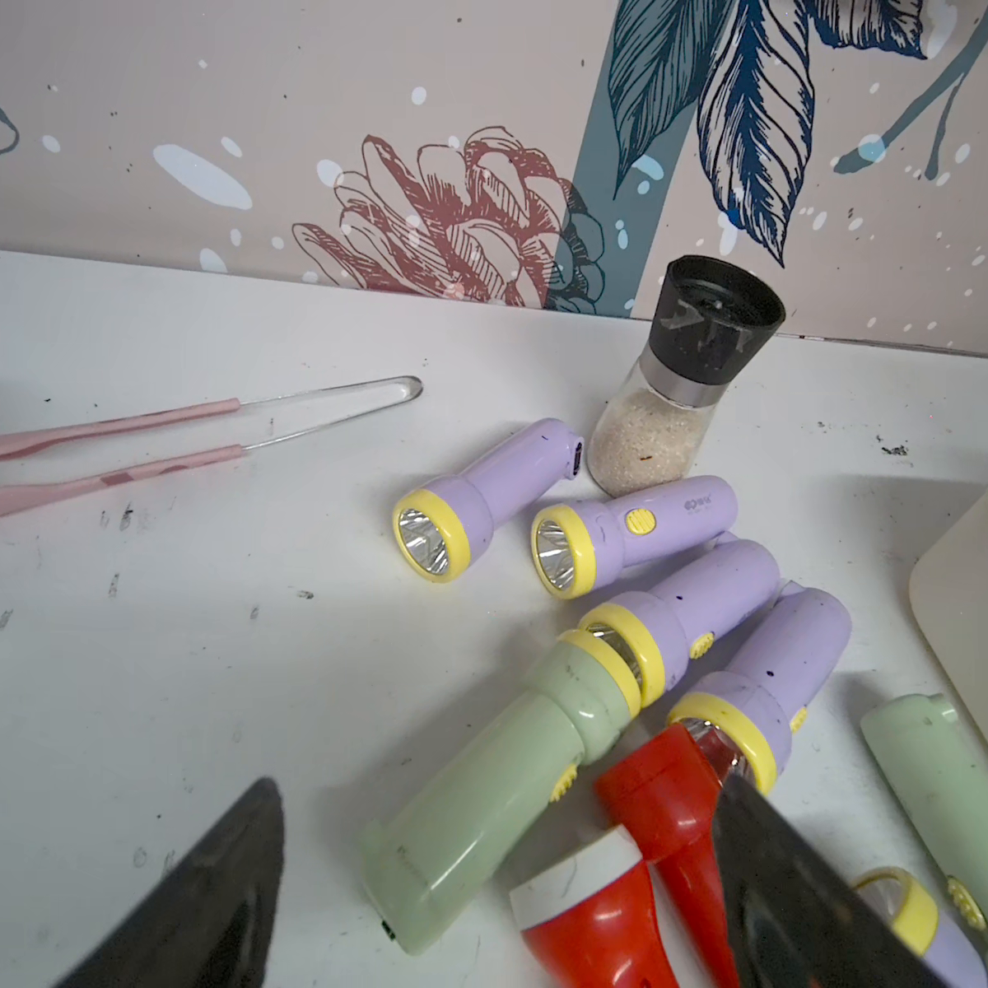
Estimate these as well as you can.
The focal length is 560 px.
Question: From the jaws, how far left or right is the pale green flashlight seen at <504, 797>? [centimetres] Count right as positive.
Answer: 0.3

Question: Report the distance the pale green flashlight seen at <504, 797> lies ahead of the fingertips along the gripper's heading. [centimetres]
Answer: 6.7

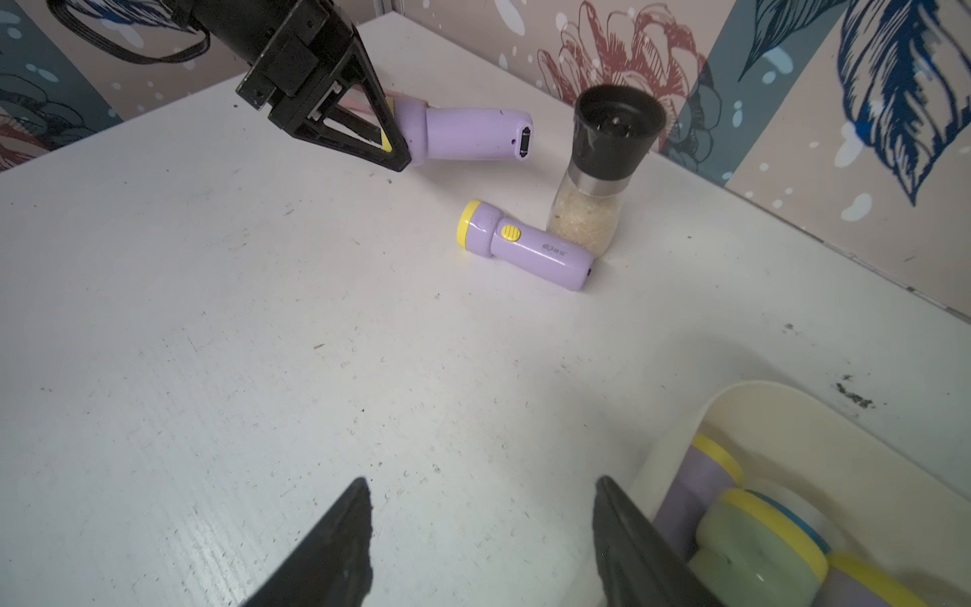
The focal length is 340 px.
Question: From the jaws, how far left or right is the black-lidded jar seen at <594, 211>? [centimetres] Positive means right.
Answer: 9.1

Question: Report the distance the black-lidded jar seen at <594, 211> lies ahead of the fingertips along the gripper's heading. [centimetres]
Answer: 22.3

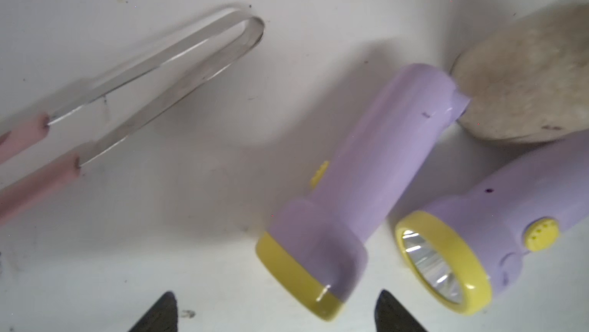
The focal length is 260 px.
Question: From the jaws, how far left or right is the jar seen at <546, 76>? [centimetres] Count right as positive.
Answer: 11.4

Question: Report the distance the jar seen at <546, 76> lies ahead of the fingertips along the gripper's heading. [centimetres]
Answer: 4.9

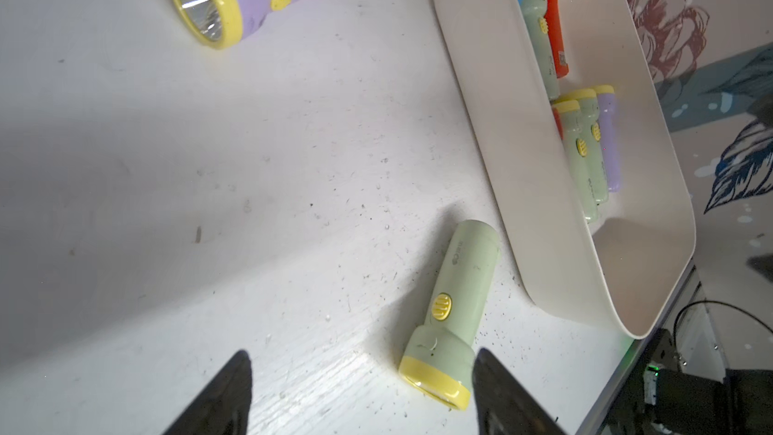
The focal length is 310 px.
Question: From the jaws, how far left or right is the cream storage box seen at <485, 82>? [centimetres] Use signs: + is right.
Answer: 10.9

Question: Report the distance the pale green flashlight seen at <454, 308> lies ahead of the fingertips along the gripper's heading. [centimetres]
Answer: 9.1

